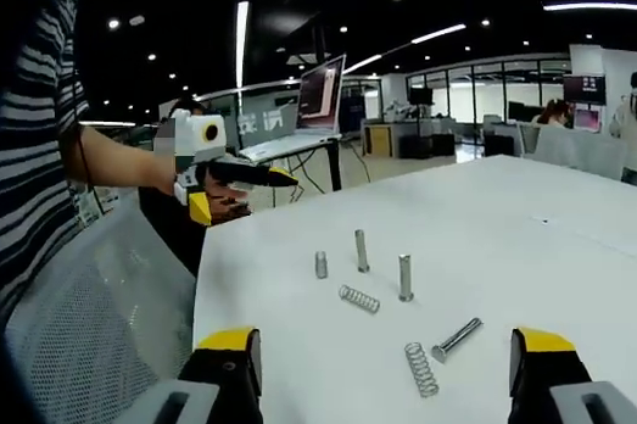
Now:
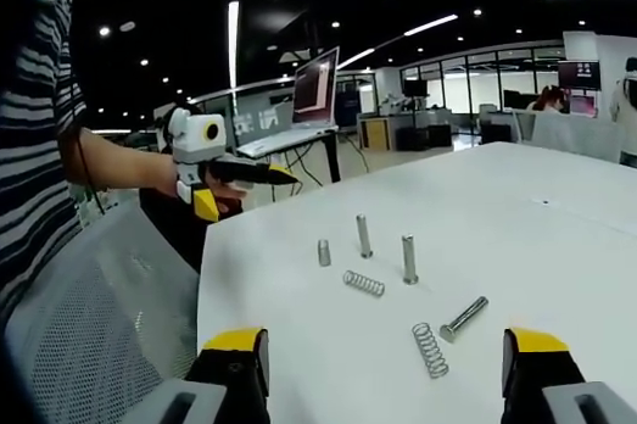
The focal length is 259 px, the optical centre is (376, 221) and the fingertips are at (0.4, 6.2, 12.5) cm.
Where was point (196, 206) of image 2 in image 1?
[191, 209]
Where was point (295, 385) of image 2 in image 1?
[290, 395]
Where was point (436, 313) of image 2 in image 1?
[429, 332]
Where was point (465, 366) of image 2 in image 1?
[456, 385]
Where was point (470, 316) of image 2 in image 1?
[462, 337]
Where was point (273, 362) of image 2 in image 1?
[265, 365]
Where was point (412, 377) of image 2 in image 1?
[403, 394]
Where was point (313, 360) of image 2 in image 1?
[308, 371]
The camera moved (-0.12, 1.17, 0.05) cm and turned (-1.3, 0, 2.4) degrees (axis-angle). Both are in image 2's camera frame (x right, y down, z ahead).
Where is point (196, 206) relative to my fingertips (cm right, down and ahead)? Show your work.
Match in image 1: (191, 209)
Lens distortion: too large to triangulate
Depth ≈ 24.5 cm
Right of the camera ≈ -20.7 cm
Down from the camera ≈ -1.8 cm
From the fingertips = (right, down, depth) - fingertips = (-20.7, -1.8, 24.5) - (0.4, 6.2, 12.5) = (-21.1, -8.0, 12.0) cm
Between the fingers? no
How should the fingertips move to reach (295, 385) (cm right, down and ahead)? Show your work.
Match in image 1: (290, 395)
Lens distortion: too large to triangulate
Depth ≈ 17.4 cm
Right of the camera ≈ -6.7 cm
Down from the camera ≈ 13.5 cm
From the fingertips = (right, down, depth) - fingertips = (-6.7, 13.5, 17.4) - (0.4, 6.2, 12.5) = (-7.1, 7.3, 4.9) cm
Between the fingers? no
